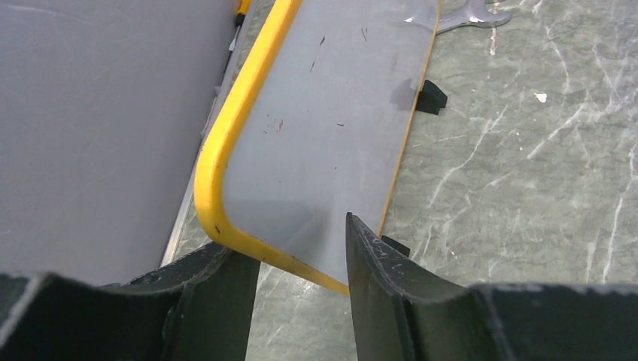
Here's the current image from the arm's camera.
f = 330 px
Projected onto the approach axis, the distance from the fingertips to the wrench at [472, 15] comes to 28.3 cm.
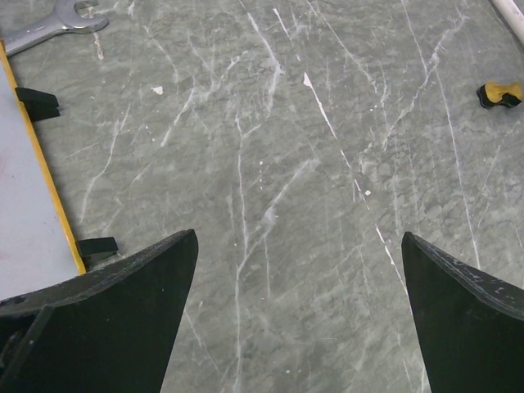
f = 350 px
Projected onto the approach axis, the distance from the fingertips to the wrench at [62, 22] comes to 29.2 cm.
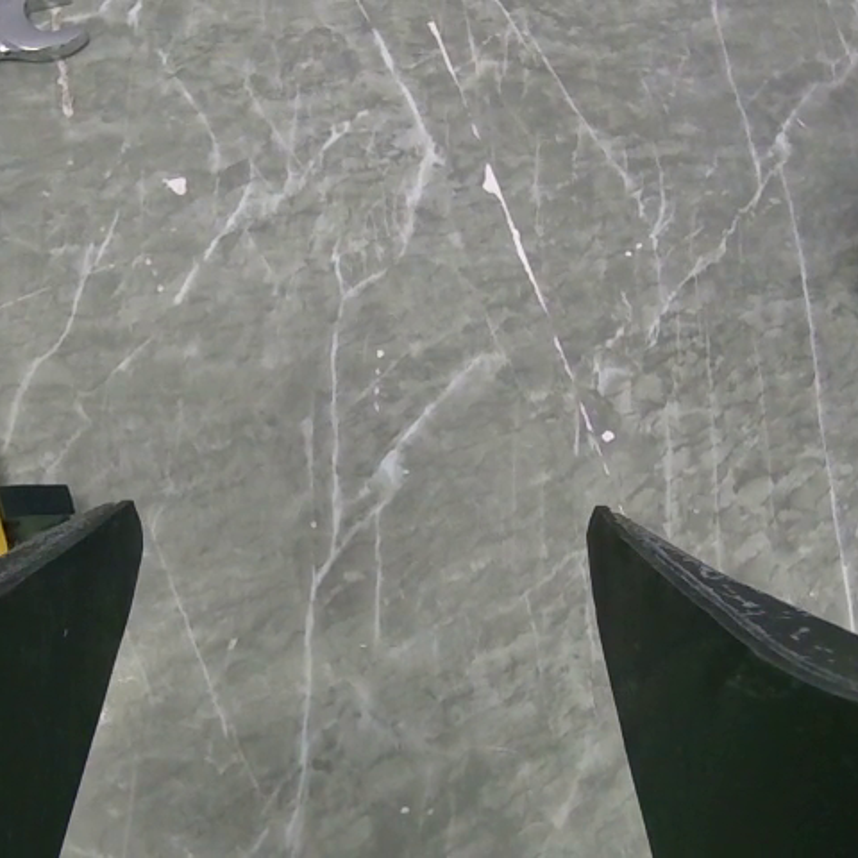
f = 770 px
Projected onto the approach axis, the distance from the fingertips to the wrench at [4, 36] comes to 32.3 cm.
